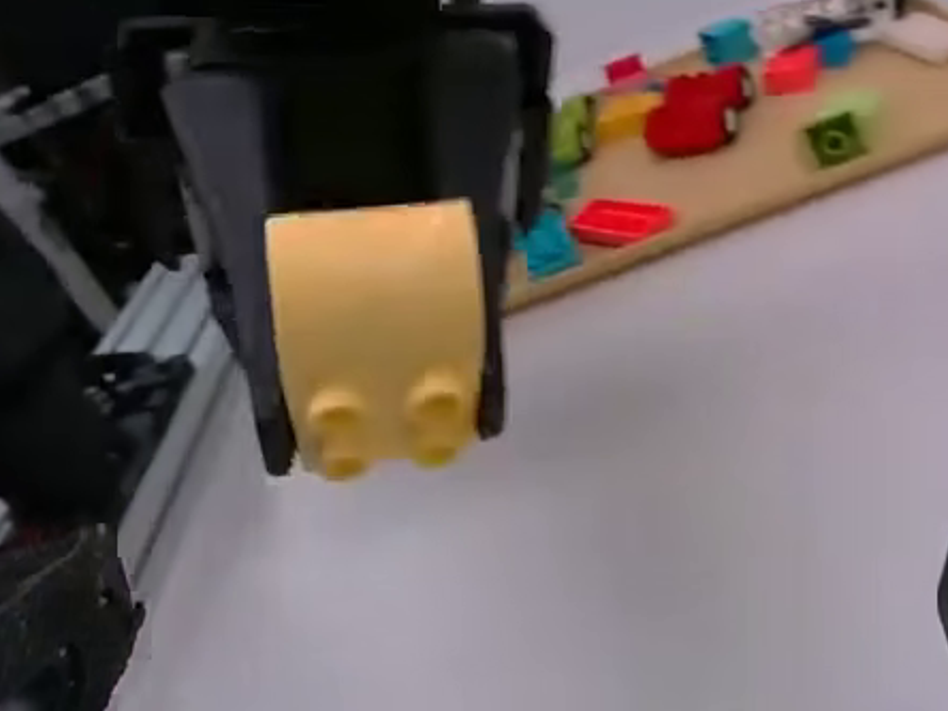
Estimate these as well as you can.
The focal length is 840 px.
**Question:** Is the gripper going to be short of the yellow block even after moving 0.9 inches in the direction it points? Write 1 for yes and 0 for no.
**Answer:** 1

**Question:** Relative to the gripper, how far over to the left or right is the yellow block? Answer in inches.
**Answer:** left by 0.9

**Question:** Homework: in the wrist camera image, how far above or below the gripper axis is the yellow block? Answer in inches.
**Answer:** up by 0.6

